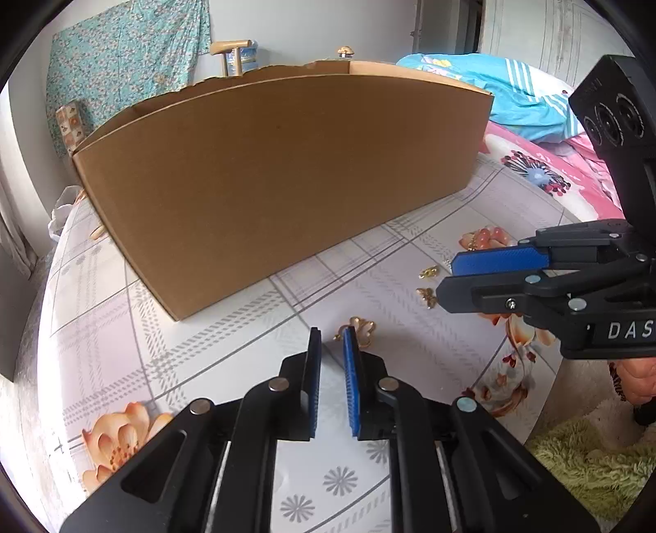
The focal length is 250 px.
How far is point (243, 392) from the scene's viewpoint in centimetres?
11.2

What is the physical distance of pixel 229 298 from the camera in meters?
0.15

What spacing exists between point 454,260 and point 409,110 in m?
0.09

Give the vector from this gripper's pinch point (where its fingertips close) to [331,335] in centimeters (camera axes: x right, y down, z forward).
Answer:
(0.2, -0.3, 0.4)

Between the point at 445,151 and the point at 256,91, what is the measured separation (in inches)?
6.17

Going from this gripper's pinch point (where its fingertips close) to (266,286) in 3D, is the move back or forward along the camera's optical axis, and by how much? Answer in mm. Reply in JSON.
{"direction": "forward", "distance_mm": 24}

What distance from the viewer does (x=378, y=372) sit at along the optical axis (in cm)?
8.6

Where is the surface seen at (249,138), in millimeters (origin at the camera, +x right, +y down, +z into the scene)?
(-32, -56, 88)

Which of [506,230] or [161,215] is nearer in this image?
[161,215]

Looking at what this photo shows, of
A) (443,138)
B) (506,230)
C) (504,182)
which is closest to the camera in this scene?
(443,138)

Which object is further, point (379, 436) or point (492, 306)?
point (492, 306)

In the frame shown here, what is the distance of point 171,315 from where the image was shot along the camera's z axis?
12.8 cm

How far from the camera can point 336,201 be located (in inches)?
5.70

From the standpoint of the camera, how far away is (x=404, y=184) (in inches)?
6.71

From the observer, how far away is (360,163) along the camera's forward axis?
0.13 meters

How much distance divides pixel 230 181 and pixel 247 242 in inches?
1.48

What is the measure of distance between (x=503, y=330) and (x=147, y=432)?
0.22 m

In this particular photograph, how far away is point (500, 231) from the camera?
0.608 ft

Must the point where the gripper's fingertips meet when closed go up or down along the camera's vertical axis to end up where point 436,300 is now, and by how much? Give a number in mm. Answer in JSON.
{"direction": "up", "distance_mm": 20}

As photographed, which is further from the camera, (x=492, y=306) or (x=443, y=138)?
(x=443, y=138)

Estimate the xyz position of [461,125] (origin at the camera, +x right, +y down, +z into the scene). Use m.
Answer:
(0.106, -0.121, 0.154)

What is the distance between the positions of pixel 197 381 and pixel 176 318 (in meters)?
0.04

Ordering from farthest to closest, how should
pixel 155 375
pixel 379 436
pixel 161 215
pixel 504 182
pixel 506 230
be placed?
1. pixel 504 182
2. pixel 506 230
3. pixel 155 375
4. pixel 161 215
5. pixel 379 436

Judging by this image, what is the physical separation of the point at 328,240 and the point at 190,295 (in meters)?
0.09

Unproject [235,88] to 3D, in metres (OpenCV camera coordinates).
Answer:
(-0.034, -0.069, 0.068)

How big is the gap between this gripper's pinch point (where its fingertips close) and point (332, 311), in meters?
0.02

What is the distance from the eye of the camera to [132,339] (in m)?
0.12
